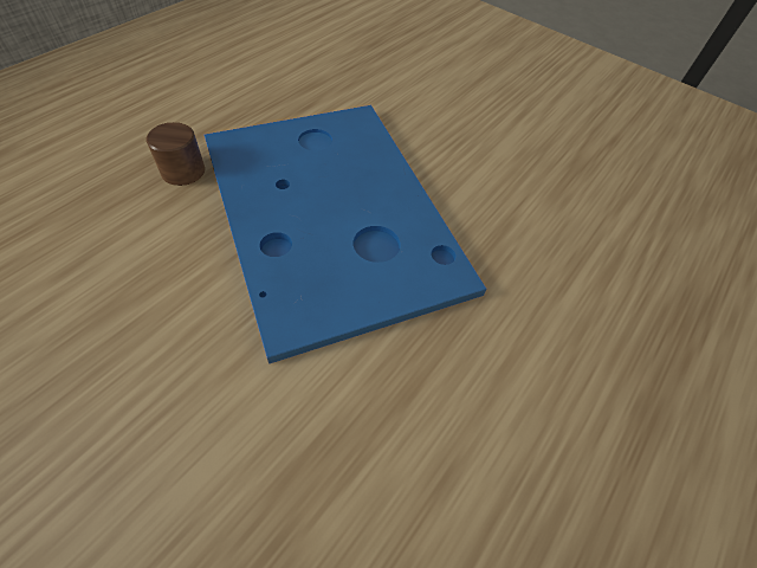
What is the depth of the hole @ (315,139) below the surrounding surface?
0.3 centimetres.

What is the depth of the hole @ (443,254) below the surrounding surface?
0.5 centimetres.

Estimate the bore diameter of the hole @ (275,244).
2.2 centimetres.

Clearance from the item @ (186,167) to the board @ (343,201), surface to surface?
0.6 centimetres.

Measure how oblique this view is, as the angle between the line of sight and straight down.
35°.

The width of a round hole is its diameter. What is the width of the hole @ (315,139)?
2.9 centimetres.

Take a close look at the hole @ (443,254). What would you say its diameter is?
1.8 centimetres.

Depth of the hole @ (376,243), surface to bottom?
0.6 centimetres.

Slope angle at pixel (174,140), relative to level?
0°.

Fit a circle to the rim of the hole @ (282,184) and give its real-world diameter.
1.1 centimetres.

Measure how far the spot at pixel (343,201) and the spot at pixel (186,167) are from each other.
12.1 centimetres.

